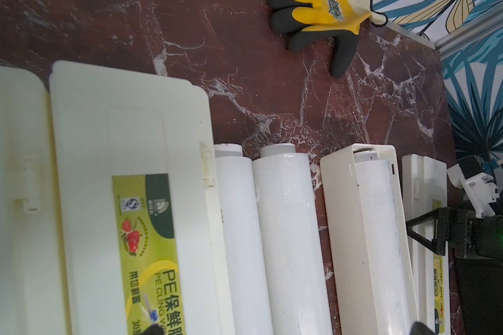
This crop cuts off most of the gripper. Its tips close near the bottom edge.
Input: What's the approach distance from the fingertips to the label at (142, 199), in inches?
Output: Still 3 inches.
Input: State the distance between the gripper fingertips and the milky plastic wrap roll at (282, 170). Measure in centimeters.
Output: Close to 17 centimeters.
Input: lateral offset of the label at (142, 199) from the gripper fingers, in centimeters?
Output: Around 9 centimeters to the left.
